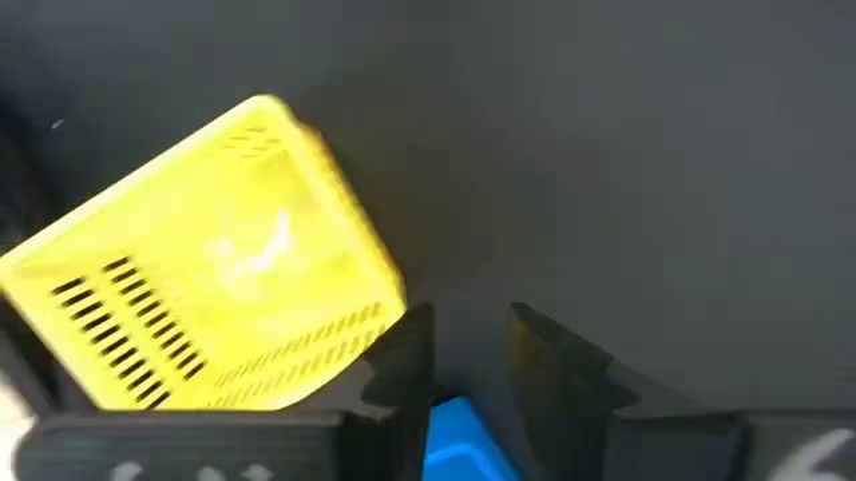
[request] Moving the yellow basket at 206,291 away from the photo's centre by pushing: which side is the pusher on, left or right?
[reply] right
[request] To push the yellow basket at 206,291 off the farther of the photo's left and right edges, which side of it do I poke, right or left?
[reply] left
